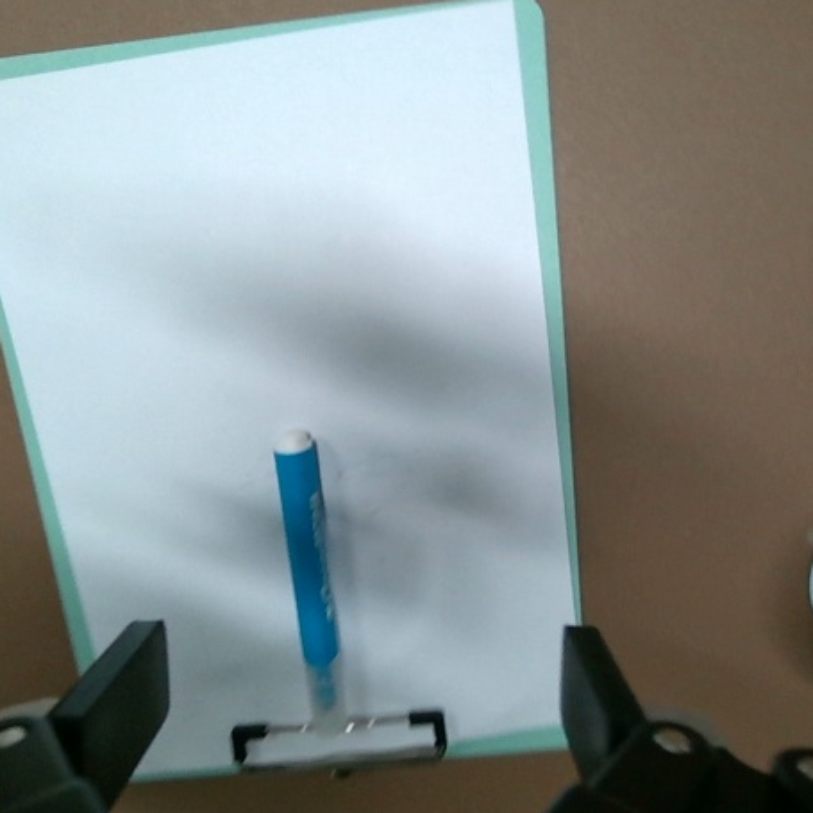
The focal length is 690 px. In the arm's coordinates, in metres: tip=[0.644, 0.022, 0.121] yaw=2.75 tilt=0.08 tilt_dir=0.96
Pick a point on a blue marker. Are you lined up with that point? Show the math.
Blue marker: pixel (295, 452)
Where the gripper would land: (392, 481)
Offset right in the image ≈ -0.037 m
Offset up in the image ≈ 0.016 m
Image right, in the arm's axes = (cos(yaw), sin(yaw)) = (cos(2.75), sin(2.75)) = (-0.924, 0.382)
Image up, in the arm's axes = (-sin(yaw), cos(yaw)) = (-0.382, -0.924)
Move = offset right × image right + offset up × image up = -0.037 × (-0.924, 0.382) + 0.016 × (-0.382, -0.924) = (0.028, -0.029) m
New position = tip + move = (0.644, 0.022) + (0.028, -0.029) = (0.672, -0.007) m
Length of the move = √(0.028² + (-0.029)²) = 0.040 m
Lined up (within 0.02 m)? 0.040 ≥ 0.02, so no
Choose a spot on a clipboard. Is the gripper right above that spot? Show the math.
Clipboard: pixel (252, 233)
Where the gripper would land: (392, 481)
Offset right in the image ≈ -0.052 m
Offset up in the image ≈ 0.100 m
Image right, in the arm's axes = (cos(yaw), sin(yaw)) = (cos(2.75), sin(2.75)) = (-0.924, 0.382)
Image up, in the arm's axes = (-sin(yaw), cos(yaw)) = (-0.382, -0.924)
Move = offset right × image right + offset up × image up = -0.052 × (-0.924, 0.382) + 0.100 × (-0.382, -0.924) = (0.010, -0.112) m
New position = tip + move = (0.644, 0.022) + (0.010, -0.112) = (0.654, -0.090) m
Length of the move = √(0.010² + (-0.112)²) = 0.112 m
Lined up (within 0.02 m)? 0.112 ≥ 0.02, so no
